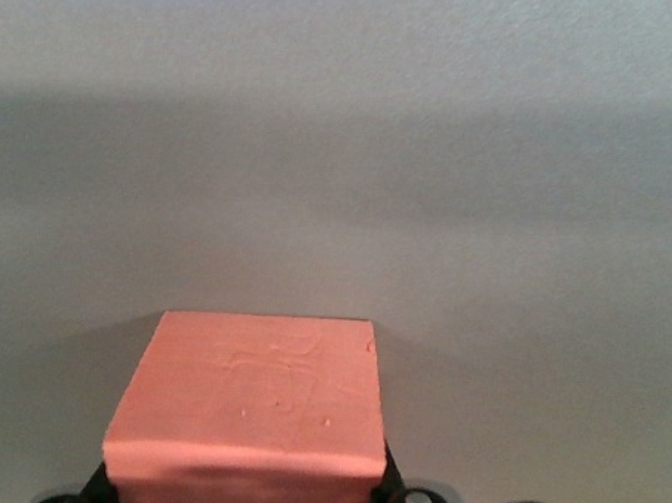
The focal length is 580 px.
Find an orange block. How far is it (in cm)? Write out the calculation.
Location: (244, 441)
Opposite edges: (104, 450), (383, 450)
Apparent size = 383 - 104 = 279 px
Physical size ~ 5.8 cm
Depth = focal length * physical size / apparent size = 580 * 5.8 / 279 = 12.1 cm
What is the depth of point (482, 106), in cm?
15.1
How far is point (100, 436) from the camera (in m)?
0.190
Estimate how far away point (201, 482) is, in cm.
12.0
